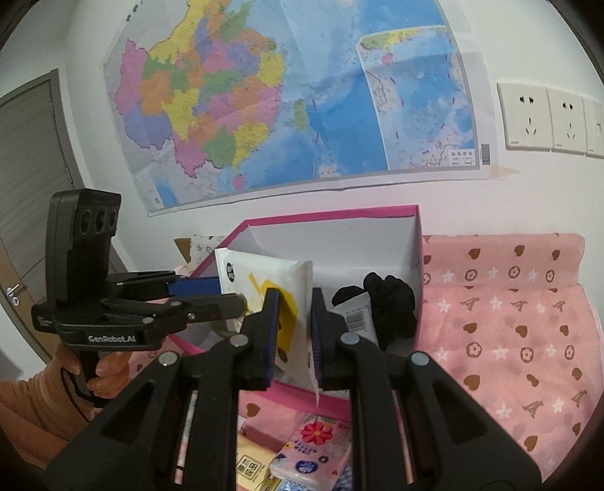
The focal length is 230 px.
small white packet position in the image = x=355, y=321
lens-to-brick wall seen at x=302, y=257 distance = not in frame
the map seen at x=283, y=94 depth value = 29.5 cm
Euclidean point x=262, y=56–point x=119, y=302 = 35.8 cm
pack (x, y) = x=264, y=276
